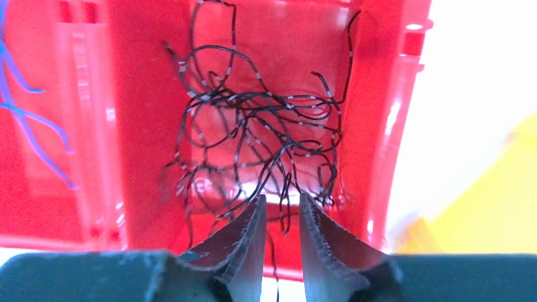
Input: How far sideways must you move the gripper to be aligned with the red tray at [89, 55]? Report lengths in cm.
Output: 7.0 centimetres left
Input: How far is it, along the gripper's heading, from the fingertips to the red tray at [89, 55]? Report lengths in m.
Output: 0.017 metres
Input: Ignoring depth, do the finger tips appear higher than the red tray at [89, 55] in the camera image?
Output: no
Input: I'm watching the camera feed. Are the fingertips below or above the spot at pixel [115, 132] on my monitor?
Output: below
